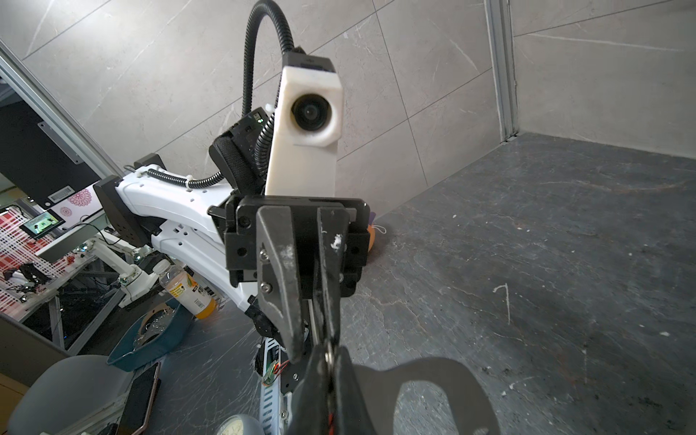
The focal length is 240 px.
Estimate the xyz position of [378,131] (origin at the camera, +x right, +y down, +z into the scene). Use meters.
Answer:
(0.133, -0.232, 0.703)

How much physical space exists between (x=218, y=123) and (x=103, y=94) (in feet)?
0.797

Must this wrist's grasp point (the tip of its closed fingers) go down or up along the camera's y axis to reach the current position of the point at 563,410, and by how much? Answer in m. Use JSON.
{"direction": "down", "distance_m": 0.147}

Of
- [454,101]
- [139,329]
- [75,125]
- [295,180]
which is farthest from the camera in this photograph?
[139,329]

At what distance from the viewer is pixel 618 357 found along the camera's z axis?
10.97 inches

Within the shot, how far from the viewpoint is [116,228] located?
1.297 feet

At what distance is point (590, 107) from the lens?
53.8cm

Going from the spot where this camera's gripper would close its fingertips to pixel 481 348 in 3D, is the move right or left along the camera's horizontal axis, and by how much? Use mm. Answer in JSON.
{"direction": "right", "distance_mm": 214}

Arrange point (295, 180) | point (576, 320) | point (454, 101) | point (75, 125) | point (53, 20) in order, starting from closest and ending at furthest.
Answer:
1. point (295, 180)
2. point (576, 320)
3. point (53, 20)
4. point (75, 125)
5. point (454, 101)

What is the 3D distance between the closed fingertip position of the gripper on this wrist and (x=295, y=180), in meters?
0.105

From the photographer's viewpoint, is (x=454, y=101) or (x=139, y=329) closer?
(x=454, y=101)

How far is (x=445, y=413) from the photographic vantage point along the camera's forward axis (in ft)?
1.026

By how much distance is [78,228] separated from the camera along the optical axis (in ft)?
2.416

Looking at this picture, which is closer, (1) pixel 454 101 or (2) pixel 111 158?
(2) pixel 111 158

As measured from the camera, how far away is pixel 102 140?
0.589m

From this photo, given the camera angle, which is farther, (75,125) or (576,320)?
(75,125)

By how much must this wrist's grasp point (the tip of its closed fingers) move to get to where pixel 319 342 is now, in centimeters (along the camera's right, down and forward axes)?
(-0.4, -0.2, 0.6)

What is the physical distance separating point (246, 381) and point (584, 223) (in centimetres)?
67.6

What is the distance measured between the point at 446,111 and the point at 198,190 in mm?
693

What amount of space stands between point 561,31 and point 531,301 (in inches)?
21.89

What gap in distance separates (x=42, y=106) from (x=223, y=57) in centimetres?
39.2

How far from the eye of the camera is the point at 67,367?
839 mm

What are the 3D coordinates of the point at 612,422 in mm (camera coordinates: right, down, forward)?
(284, 194, 247)

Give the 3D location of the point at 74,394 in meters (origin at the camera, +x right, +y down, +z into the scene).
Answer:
(-0.836, 0.537, 0.790)

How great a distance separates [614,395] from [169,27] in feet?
2.971

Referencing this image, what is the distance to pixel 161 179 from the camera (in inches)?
13.73

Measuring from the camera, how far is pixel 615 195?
0.424m
